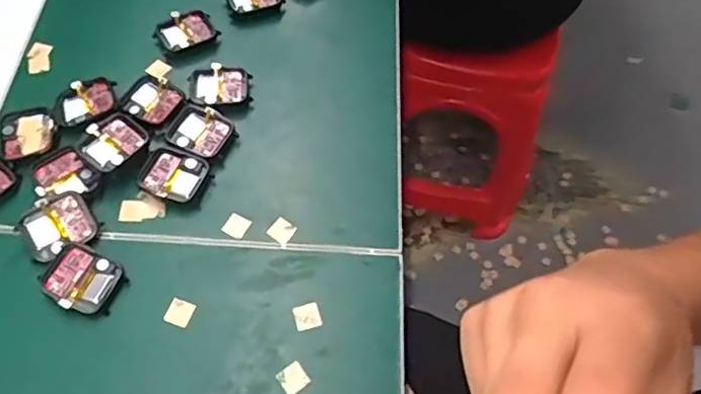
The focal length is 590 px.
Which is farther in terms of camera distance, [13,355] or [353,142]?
[353,142]

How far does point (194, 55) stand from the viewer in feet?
1.528

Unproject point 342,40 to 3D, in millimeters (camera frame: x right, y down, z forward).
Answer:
(-7, -131, 493)

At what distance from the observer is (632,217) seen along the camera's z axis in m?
1.298

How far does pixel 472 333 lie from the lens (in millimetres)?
245

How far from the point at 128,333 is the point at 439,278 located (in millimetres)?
894

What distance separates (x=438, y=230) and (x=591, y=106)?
839 millimetres

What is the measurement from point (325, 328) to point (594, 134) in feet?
5.647

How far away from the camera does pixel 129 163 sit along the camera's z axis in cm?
40.8

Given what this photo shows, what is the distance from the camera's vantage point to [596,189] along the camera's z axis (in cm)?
132.9

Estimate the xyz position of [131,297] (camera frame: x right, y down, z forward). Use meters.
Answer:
(-0.137, 0.063, 0.368)

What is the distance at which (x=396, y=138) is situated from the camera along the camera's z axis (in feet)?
1.445

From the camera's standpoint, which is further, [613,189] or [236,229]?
[613,189]

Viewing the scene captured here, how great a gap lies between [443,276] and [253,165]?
83.3 centimetres

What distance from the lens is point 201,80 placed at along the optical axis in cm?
44.6

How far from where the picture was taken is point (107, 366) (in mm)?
346

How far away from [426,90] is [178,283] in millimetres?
670

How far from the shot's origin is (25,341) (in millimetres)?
352

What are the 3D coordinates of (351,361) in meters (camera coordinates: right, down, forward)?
(0.000, 0.098, 0.358)

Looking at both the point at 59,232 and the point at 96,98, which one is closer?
the point at 59,232

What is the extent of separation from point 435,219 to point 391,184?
2.780 feet

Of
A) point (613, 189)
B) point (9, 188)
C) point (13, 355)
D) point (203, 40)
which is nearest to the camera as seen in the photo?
point (13, 355)

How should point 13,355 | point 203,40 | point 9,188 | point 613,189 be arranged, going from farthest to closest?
point 613,189 → point 203,40 → point 9,188 → point 13,355
